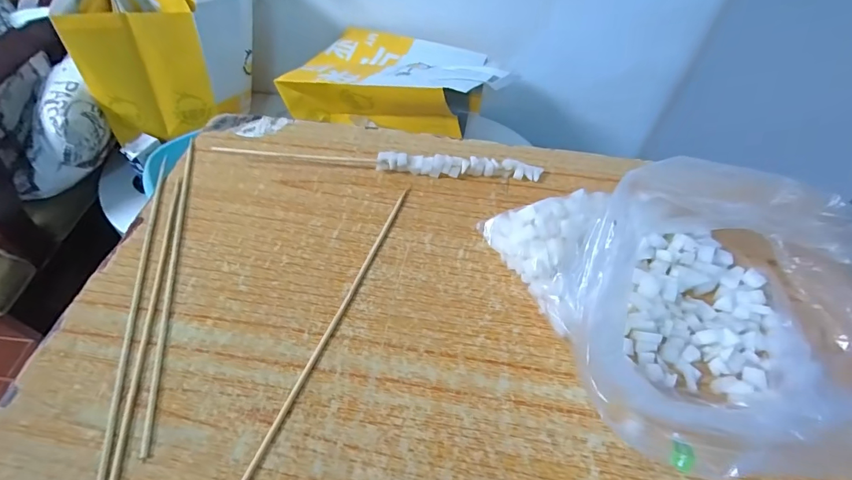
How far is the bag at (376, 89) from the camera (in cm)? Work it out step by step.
Edge pixels: (276, 78), (481, 102)
Physical size: about 40.3 cm
Size in the image = sqrt((481 - 276)^2 + (102 - 78)^2) = 206 px
Focal length: about 420 px
Depth = focal length * physical size / size in the image = 420 * 40.3 / 206 = 82.2 cm
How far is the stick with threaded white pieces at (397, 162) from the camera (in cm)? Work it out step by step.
Edge pixels: (210, 148), (540, 167)
Physical size: about 31.4 cm
Size in the image = sqrt((540 - 210)^2 + (167 - 148)^2) = 331 px
Depth = focal length * physical size / size in the image = 420 * 31.4 / 331 = 39.8 cm
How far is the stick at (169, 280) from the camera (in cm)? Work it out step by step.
Edge pixels: (191, 141), (143, 459)
Physical size: about 25.9 cm
Size in the image = sqrt((191 - 143)^2 + (459 - 141)^2) = 322 px
Depth = focal length * physical size / size in the image = 420 * 25.9 / 322 = 33.8 cm
